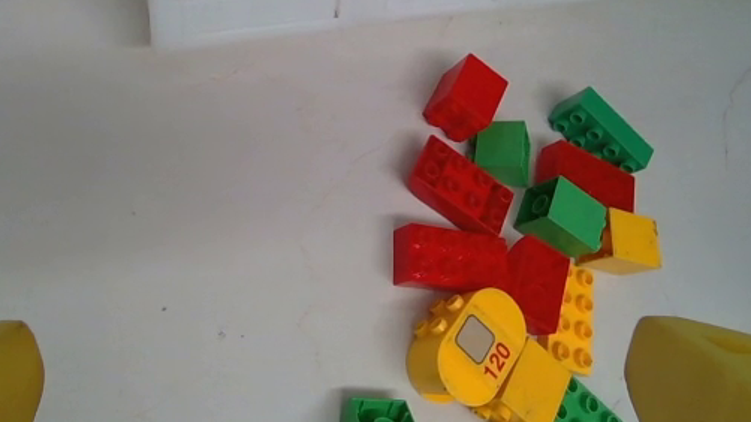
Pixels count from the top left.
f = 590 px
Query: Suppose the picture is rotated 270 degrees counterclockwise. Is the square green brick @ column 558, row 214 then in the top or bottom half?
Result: Bottom
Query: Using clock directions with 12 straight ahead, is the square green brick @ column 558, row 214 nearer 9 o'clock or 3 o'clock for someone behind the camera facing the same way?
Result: 3 o'clock
